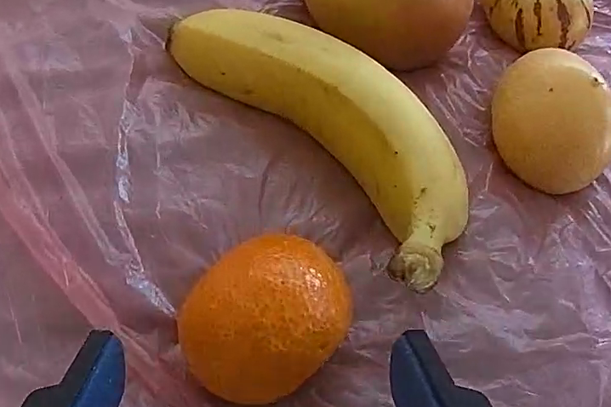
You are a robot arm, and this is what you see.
In a top-bottom mirrored copy of this photo, which side shows the pale round fruit at column 556, row 121, right or left?
Right.

If the robot collected items in top-down order as shown in the photo, which of the tangerine at column 266, row 317 or the striped melon would be collected later?
The tangerine.

Which side of the banana is the inner side, facing the pale round fruit at column 556, row 121, in the image, left or right?
Right.

If a finger tracing straight across the picture must touch the banana before the striped melon, does it start from the left or right?
Left.

In OpenGL-style texture coordinates with v = 0 at the bottom of the image, which has the greater v, the striped melon or the banana?
The striped melon.

If the tangerine at column 266, row 317 were nudged slightly to the left from the camera's view, would the tangerine at column 266, row 317 and the striped melon end up closer together or further apart?
Further apart.

